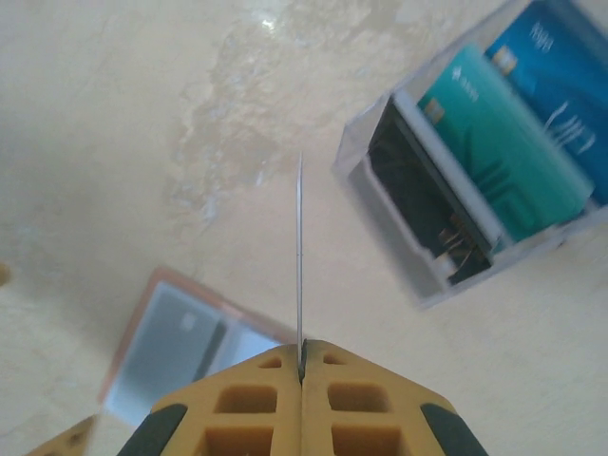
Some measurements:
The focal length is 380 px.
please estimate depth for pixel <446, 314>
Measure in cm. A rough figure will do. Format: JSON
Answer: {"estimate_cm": 21}
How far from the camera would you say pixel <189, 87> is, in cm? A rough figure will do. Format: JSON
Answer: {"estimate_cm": 29}
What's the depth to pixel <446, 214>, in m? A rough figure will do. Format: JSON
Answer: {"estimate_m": 0.18}
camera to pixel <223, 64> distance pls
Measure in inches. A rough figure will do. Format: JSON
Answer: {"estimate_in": 11}
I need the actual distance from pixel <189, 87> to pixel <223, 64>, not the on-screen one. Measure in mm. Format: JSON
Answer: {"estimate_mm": 32}
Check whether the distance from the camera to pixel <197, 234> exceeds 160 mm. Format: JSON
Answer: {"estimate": true}
